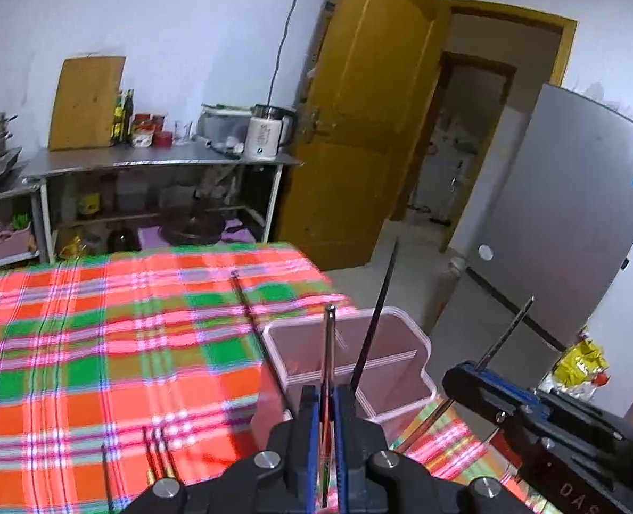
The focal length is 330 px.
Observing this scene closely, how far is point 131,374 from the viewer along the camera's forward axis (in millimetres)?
321

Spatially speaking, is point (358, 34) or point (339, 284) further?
point (339, 284)

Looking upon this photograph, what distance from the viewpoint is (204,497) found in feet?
0.191

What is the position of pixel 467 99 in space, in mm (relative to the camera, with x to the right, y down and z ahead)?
(1576, -1767, 2984)

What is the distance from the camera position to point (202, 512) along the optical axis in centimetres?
5.3

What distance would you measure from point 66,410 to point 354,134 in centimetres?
169.3

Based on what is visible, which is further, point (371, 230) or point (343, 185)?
point (371, 230)

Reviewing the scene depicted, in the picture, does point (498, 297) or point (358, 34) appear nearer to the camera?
point (498, 297)

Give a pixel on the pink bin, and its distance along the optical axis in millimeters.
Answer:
(399, 354), 315 millimeters

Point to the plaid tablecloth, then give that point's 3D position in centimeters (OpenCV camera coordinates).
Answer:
(63, 349), at (-32.4, 10.1, 31.3)

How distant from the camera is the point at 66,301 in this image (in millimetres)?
399

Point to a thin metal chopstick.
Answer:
[329,343]

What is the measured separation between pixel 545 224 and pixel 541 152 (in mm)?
239

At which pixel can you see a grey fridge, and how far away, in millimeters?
(569, 210), 789 millimeters

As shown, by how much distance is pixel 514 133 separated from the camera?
231.1 cm

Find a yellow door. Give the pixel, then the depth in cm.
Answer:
[361, 120], 163.6 cm

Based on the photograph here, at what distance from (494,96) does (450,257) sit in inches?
69.54

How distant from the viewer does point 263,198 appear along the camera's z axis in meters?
1.591

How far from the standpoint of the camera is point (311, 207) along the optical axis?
1753 mm

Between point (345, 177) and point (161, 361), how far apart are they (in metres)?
1.581

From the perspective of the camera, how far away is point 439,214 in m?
3.899

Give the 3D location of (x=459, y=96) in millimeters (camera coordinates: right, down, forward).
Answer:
(1505, -1814, 3028)
